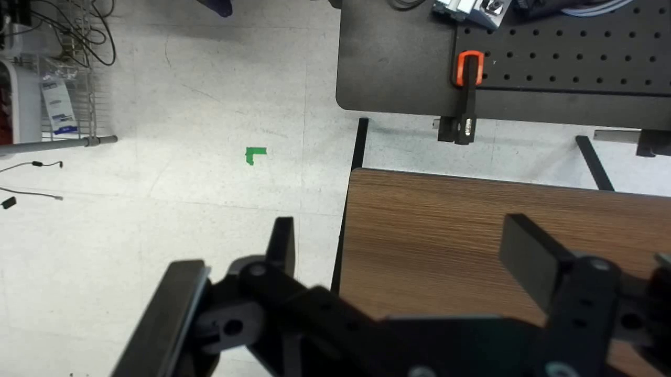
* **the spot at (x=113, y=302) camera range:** 156 centimetres
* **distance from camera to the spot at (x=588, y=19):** 45 centimetres
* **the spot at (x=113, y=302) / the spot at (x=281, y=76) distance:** 114 centimetres
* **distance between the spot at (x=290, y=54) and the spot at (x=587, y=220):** 103 centimetres
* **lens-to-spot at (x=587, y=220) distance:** 55 centimetres
